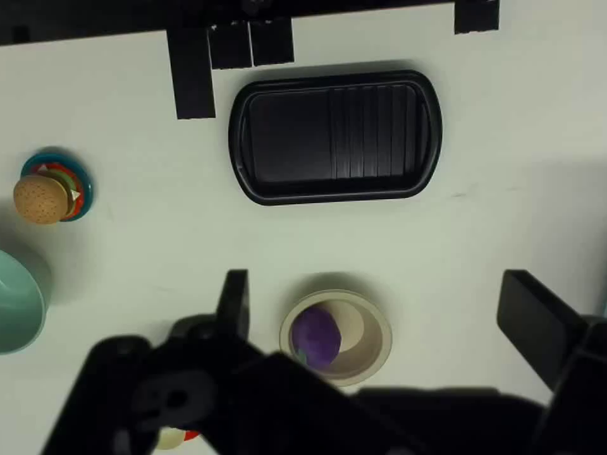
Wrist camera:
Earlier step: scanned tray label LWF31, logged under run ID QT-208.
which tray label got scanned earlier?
LWF31
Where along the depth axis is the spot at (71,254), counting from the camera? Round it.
About 66 cm.
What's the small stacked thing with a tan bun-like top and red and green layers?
It's a toy burger.
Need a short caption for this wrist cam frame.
Gripper above toy food and dishes
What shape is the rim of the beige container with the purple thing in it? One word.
Round
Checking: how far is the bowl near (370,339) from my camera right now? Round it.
About 67 cm.
